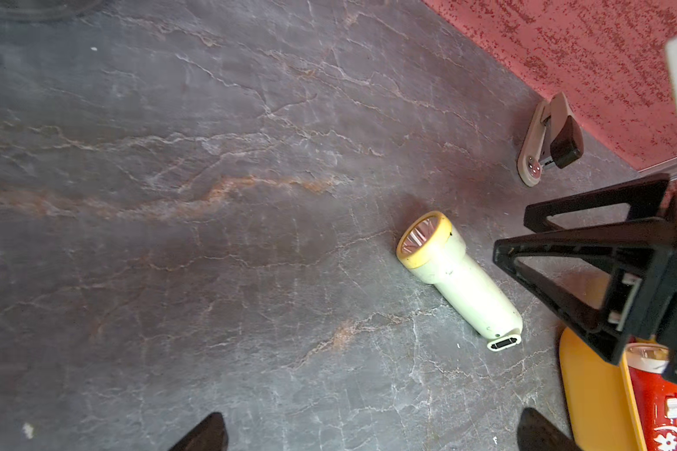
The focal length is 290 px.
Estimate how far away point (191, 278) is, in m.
0.157
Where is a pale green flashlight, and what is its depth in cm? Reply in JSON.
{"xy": [460, 279], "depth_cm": 21.5}
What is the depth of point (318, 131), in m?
0.220
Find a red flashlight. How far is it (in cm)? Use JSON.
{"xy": [656, 424], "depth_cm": 27.0}
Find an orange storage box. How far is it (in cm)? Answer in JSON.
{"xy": [590, 405], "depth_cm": 27.9}
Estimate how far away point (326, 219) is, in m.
0.207
